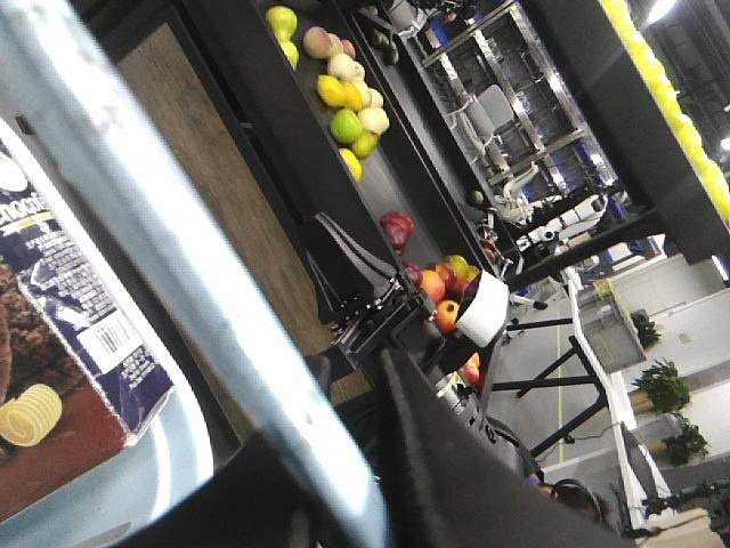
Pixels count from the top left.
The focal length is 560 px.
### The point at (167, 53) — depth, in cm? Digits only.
127.3

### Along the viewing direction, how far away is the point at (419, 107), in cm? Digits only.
237.1

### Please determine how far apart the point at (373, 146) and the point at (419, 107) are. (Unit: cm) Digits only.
106.7

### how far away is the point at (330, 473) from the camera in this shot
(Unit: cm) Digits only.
6.9

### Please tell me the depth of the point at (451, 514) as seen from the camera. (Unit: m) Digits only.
0.059

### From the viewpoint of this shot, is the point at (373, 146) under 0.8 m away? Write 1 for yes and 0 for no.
0

